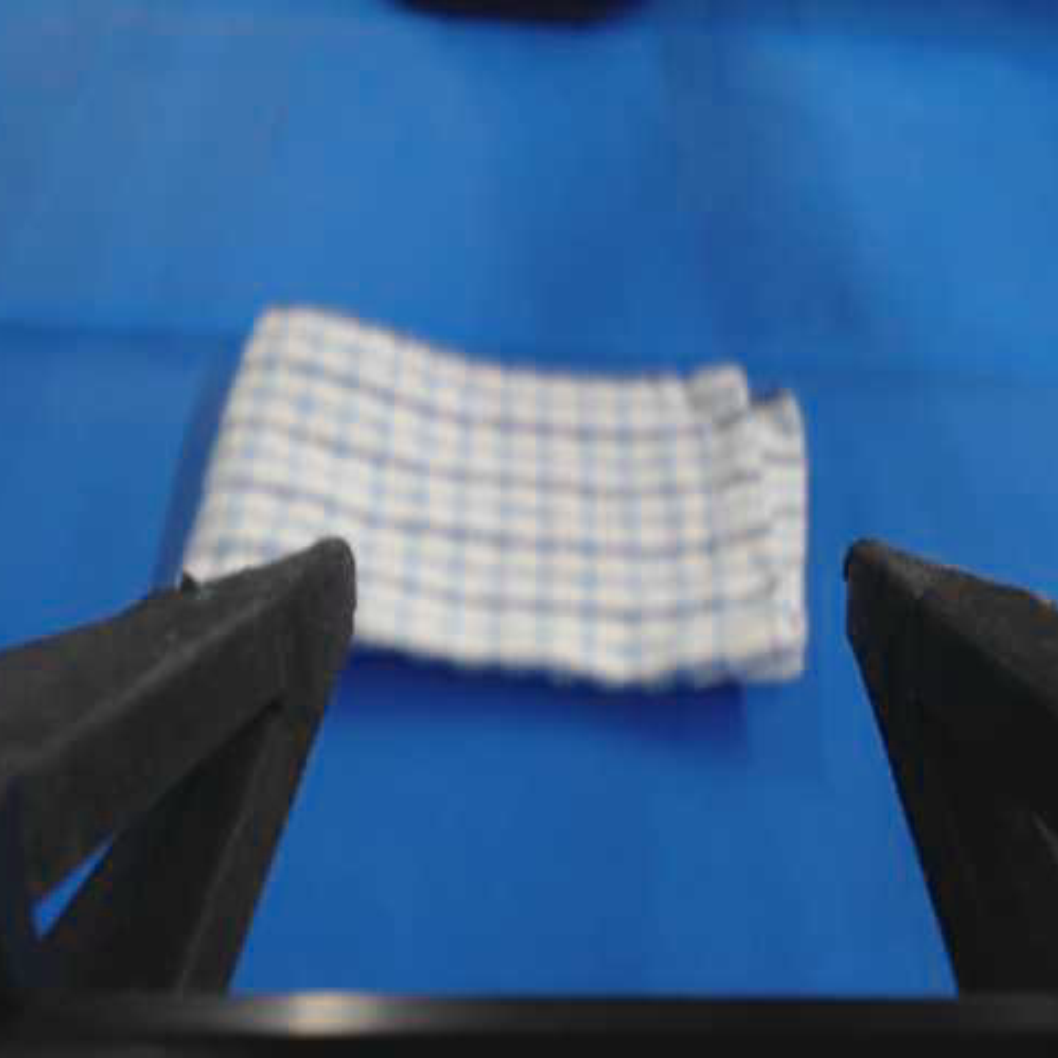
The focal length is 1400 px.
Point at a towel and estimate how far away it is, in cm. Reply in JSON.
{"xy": [578, 527], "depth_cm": 44.3}
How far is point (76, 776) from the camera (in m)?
0.097
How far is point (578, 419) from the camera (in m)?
0.479
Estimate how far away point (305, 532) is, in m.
0.419
